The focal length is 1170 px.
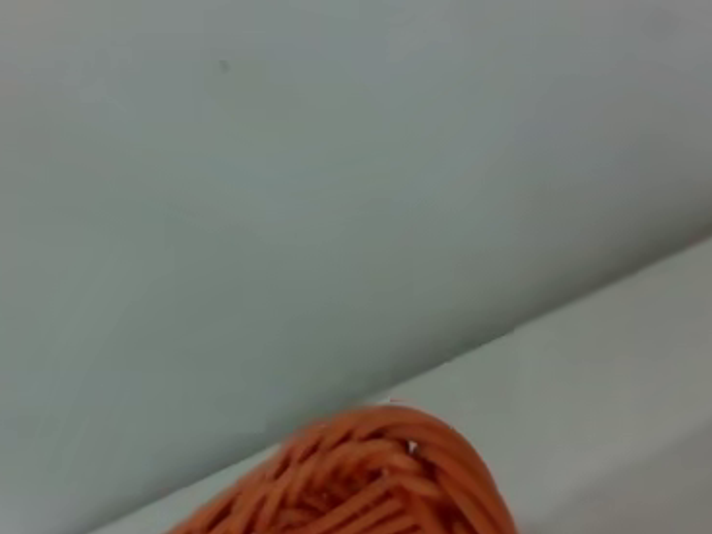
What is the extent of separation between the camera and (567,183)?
38.6 cm

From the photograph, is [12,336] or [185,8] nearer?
[185,8]

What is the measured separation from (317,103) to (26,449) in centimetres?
25.5

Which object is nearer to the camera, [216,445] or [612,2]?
[612,2]

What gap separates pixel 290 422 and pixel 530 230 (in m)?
0.16

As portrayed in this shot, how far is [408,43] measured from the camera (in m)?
0.34

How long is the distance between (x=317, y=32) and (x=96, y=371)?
0.20m

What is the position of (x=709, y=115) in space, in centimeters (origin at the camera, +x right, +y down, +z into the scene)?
(10.4, -4.4, 36.2)

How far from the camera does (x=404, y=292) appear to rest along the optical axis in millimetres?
432

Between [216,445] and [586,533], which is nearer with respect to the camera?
[586,533]

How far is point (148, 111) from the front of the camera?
14.03 inches

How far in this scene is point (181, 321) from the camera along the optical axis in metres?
0.45

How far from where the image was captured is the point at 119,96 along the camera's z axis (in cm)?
35.2

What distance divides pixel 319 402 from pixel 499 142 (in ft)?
0.55

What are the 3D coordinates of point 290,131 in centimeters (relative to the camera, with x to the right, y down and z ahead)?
(-2.0, -4.2, 36.4)

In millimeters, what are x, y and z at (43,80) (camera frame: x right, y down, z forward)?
(-92, -55, 347)

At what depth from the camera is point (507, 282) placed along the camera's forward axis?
429 mm

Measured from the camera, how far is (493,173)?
1.250 feet

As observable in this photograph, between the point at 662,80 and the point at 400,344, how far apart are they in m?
0.15

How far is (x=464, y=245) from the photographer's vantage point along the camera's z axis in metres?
0.41

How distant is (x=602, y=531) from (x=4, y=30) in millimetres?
234
